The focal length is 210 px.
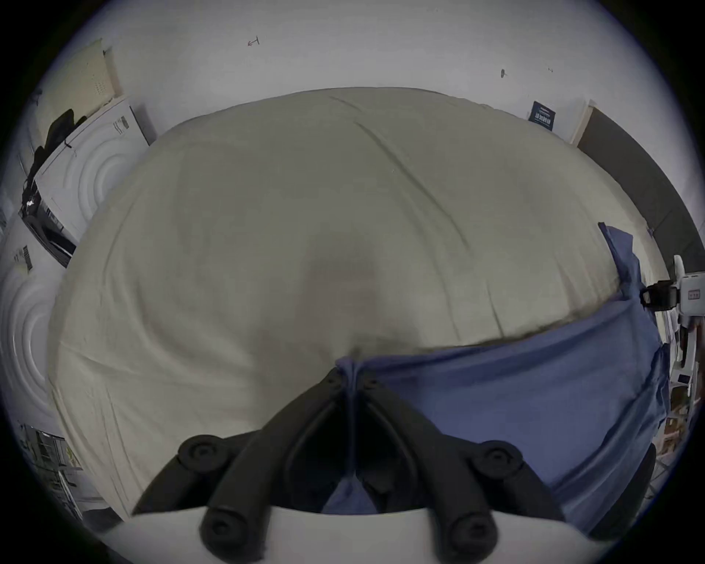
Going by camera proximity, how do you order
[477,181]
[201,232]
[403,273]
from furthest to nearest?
[477,181] > [201,232] > [403,273]

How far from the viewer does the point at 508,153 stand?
0.249m

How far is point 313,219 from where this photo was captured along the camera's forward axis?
163mm

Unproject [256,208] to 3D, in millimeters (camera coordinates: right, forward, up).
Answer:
(-90, 174, 70)

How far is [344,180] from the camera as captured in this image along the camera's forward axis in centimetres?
18.7

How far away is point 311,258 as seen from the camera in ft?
0.477

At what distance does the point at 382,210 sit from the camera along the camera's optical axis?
6.53 inches

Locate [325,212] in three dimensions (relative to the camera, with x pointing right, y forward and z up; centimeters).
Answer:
(-2.2, 16.6, 5.8)

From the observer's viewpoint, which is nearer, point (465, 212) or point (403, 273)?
point (403, 273)

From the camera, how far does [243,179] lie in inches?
7.90

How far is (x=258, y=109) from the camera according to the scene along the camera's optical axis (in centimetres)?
39.6

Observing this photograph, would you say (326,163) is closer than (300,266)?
No

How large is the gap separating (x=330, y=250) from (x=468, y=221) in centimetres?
12.3

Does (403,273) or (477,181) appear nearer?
(403,273)

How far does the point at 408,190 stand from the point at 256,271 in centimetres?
14.9

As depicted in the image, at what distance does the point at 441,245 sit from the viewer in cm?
14.9

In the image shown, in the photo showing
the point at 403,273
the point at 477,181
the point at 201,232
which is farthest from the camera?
the point at 477,181

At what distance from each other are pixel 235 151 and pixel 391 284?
30.6cm

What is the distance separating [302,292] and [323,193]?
0.322 feet

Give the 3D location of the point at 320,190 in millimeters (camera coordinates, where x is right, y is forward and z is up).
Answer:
(-30, 180, 86)

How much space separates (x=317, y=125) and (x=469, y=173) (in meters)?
0.241

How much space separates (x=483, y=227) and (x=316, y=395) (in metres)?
0.181

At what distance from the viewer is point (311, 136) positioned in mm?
246
